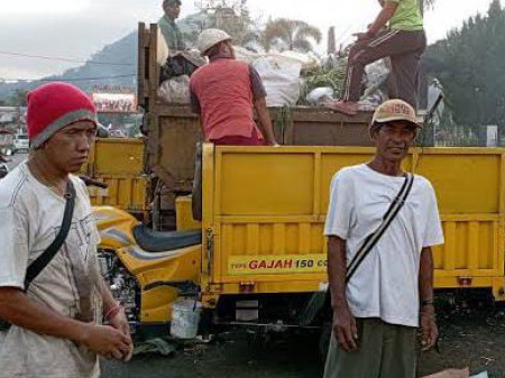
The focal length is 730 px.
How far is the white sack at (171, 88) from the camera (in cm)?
659.0
